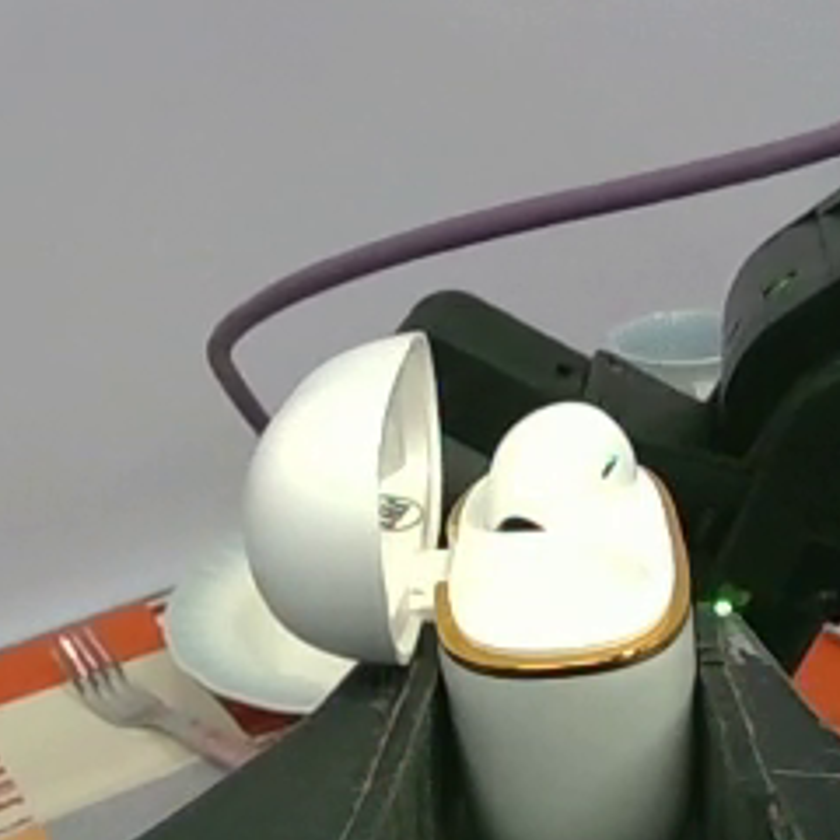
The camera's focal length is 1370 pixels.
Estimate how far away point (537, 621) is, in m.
0.114
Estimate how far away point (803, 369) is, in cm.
26.3
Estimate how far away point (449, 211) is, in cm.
79.4
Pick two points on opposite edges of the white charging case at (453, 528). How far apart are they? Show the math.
Real span ≈ 5.4 cm
Edge pixels: (317, 373), (688, 797)
Span in pixels = √((688 - 317)² + (797 - 373)²) = 563 px
